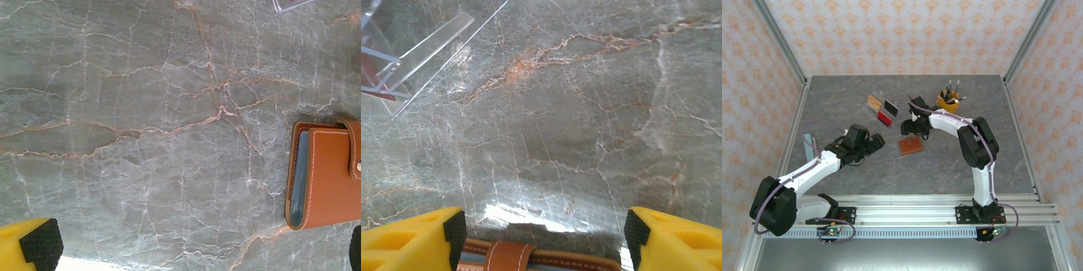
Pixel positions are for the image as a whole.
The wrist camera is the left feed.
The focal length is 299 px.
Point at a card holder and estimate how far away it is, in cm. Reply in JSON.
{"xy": [342, 179], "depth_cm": 22.0}
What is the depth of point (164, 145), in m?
0.171
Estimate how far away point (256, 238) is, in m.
0.210
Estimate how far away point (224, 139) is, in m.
0.191
